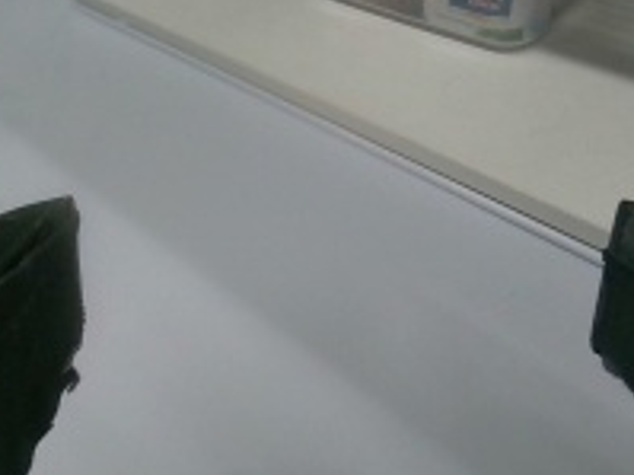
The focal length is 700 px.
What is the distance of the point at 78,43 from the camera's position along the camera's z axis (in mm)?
359

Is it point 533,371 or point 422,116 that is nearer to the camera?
point 533,371

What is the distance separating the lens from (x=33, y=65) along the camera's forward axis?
0.348 metres

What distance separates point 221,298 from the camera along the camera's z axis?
0.761 ft

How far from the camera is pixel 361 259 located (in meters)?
0.239

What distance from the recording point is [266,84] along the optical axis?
300 millimetres

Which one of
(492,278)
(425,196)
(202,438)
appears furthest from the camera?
(425,196)

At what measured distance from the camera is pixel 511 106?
10.45 inches

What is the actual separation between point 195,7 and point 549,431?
10.19 inches

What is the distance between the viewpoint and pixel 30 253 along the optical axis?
0.076 meters

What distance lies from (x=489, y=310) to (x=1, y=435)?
173mm

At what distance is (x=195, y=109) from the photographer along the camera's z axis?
1.007 ft

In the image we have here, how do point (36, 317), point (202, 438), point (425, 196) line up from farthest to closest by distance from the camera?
point (425, 196), point (202, 438), point (36, 317)

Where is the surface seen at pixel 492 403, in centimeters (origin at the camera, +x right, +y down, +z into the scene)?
(4.8, 4.6, 19.8)

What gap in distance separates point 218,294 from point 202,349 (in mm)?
22

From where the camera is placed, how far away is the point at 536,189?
0.234m

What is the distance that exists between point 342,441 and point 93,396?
0.077 m

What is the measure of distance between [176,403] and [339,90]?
0.469 ft

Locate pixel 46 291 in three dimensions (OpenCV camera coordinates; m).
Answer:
(-0.031, 0.006, 0.079)

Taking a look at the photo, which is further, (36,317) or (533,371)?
(533,371)

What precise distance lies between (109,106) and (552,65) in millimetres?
194

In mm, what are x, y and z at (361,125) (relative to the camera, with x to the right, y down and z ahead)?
(17, -44, 272)

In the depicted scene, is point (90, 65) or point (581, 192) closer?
point (581, 192)
